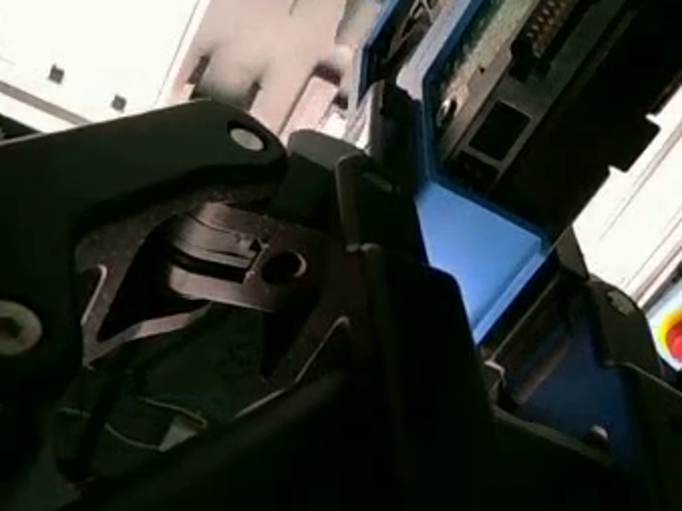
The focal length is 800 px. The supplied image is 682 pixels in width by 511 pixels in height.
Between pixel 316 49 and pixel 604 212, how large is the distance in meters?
0.219

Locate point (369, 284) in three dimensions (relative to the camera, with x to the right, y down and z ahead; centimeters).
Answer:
(0.3, 0.3, 9.2)

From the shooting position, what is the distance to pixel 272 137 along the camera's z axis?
0.366 ft

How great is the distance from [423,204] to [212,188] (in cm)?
4.0

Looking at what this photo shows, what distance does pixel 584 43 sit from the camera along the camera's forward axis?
0.383 feet

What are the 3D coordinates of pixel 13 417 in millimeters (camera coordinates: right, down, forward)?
(-26, 13, 66)

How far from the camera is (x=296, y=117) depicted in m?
0.482

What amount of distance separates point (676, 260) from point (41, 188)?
1.722 feet

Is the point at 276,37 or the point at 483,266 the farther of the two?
the point at 276,37

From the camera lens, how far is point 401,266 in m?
0.096

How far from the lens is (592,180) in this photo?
0.126m

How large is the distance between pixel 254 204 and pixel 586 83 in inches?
2.12

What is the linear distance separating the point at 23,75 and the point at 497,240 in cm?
43.7

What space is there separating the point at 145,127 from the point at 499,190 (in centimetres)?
5.9

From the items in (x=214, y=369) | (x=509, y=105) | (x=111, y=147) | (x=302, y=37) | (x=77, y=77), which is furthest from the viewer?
(x=214, y=369)

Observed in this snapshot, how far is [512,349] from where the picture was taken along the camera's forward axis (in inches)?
5.32

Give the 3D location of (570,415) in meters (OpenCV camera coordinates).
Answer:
(0.032, 0.023, 0.111)

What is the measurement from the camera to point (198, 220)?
0.105m

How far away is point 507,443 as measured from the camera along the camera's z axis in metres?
0.087

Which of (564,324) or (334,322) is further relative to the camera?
(564,324)

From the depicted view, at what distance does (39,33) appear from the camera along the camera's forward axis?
0.478 m

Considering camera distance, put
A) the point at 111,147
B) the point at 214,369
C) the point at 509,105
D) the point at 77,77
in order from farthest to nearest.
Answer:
the point at 214,369 > the point at 77,77 > the point at 509,105 > the point at 111,147

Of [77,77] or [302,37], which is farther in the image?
[77,77]
